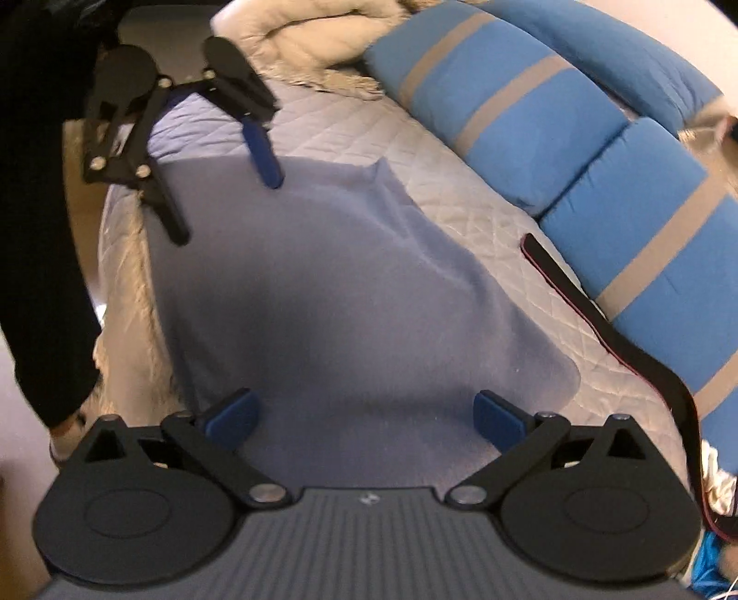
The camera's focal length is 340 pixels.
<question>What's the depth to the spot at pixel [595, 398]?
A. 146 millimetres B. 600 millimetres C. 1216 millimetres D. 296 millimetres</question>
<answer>D</answer>
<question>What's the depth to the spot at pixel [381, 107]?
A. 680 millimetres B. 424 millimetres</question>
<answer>A</answer>
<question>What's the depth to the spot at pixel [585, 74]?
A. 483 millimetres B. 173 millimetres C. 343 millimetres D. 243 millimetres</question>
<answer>A</answer>
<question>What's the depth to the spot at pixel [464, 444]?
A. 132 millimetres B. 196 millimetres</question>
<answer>A</answer>
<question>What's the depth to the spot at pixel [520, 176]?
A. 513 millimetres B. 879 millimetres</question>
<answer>A</answer>
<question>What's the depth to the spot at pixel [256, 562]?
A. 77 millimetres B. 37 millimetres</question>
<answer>B</answer>
